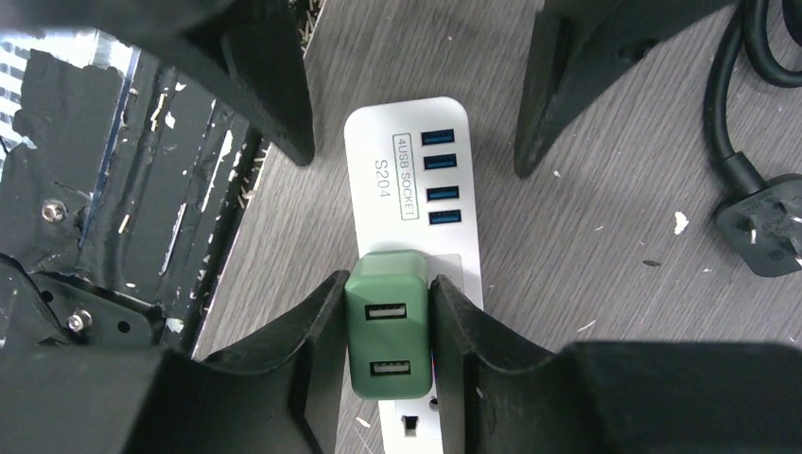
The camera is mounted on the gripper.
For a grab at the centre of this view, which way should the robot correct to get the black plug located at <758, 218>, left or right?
Right.
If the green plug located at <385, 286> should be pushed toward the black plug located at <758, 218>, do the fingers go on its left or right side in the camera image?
Left.
